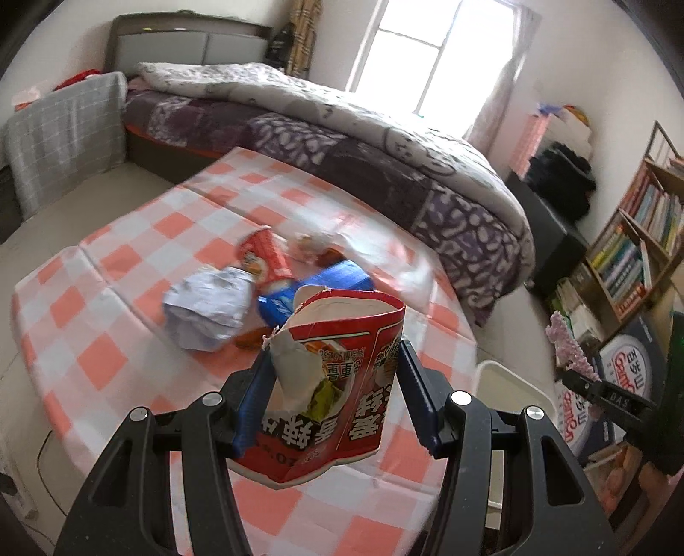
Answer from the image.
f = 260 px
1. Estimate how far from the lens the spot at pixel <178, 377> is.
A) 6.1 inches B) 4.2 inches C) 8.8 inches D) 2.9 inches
C)
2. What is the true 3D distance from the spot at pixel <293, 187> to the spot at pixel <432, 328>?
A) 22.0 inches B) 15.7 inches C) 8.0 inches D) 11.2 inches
B)
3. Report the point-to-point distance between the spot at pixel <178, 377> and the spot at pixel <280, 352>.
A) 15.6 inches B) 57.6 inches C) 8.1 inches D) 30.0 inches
C)
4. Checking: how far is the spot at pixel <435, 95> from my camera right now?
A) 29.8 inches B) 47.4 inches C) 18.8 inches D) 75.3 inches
D)
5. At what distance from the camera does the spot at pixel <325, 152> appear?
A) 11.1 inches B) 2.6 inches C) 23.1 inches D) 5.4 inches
C)
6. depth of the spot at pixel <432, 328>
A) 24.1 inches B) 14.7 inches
B)
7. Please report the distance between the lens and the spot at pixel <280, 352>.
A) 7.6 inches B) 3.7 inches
B)
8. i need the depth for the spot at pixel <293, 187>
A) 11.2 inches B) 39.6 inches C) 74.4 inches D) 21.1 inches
D)
